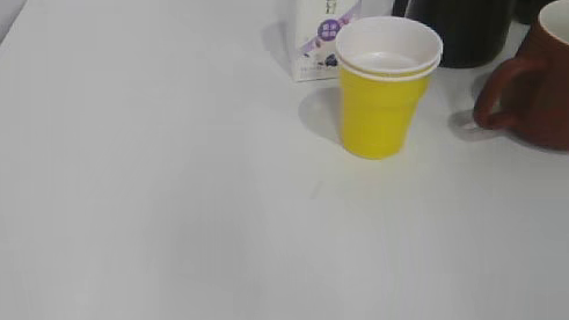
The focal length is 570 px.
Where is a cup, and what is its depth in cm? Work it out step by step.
Pixel: (548, 89)
Endpoints: (538, 16), (538, 145)
Size in the image = 145 - 16 = 129 px
Real size ≈ 9.2 cm
Distance = focal length × real size / size in the image = 570 × 9.2 / 129 = 40.7 cm
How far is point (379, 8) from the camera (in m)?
0.598
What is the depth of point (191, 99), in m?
0.502
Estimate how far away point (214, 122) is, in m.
0.477
